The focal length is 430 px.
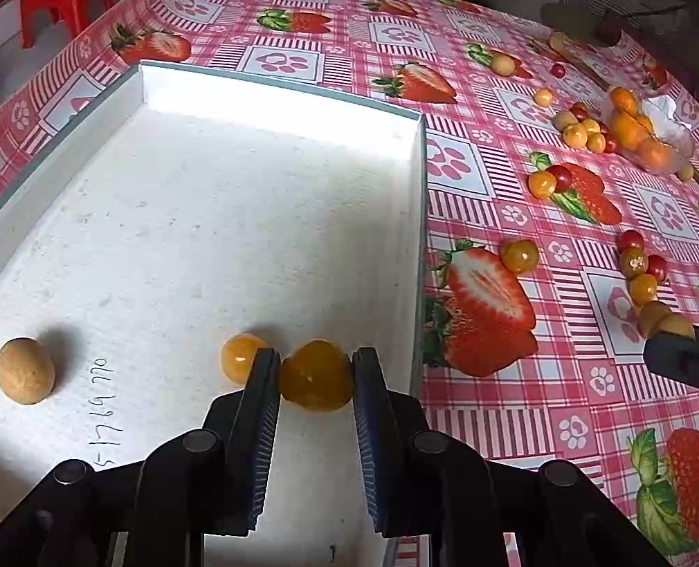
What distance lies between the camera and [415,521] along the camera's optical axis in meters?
0.072

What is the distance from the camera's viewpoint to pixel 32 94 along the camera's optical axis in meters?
0.201

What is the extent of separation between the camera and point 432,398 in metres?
0.185

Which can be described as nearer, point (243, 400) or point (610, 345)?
point (243, 400)

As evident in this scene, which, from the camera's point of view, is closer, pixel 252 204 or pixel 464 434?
pixel 464 434

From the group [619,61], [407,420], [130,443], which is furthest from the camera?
[619,61]

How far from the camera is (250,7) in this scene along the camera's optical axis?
432 millimetres

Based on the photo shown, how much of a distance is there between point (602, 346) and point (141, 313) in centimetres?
25.0

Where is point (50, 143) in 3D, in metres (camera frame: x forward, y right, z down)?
(0.186, -0.166, -0.076)

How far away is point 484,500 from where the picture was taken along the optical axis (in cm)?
6.7

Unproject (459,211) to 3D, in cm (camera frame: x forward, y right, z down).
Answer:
(26.4, 7.1, -4.5)

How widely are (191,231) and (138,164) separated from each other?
0.232ft

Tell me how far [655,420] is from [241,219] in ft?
0.882

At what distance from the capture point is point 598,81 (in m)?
0.509

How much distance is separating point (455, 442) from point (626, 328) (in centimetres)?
21.9

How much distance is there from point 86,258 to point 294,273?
107 mm

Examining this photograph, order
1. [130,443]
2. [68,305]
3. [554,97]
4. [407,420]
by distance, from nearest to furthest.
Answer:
[407,420]
[130,443]
[68,305]
[554,97]

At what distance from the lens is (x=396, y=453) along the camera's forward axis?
8.3 centimetres

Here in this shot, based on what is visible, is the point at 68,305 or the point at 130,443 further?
the point at 68,305

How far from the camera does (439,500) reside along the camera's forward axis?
0.070 metres

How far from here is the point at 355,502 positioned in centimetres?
15.1

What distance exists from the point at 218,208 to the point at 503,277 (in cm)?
16.7

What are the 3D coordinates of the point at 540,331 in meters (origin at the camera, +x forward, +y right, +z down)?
(0.221, 0.107, 0.028)
